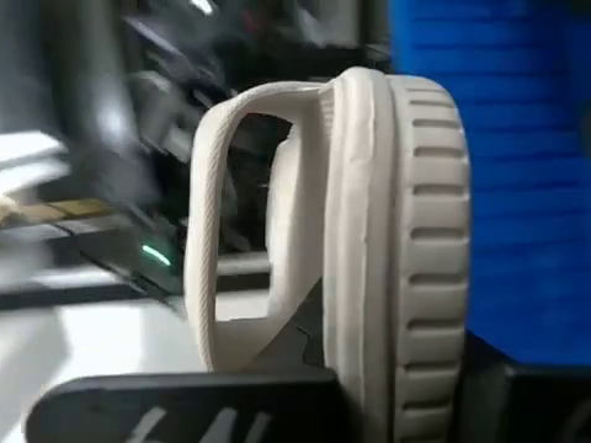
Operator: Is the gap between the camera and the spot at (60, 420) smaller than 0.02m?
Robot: no
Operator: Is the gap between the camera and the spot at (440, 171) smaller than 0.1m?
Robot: yes
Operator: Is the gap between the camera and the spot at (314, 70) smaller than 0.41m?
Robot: no
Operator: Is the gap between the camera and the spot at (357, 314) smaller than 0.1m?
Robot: yes
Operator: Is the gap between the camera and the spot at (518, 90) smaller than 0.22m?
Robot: no
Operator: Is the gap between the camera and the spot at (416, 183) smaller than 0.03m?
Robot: no
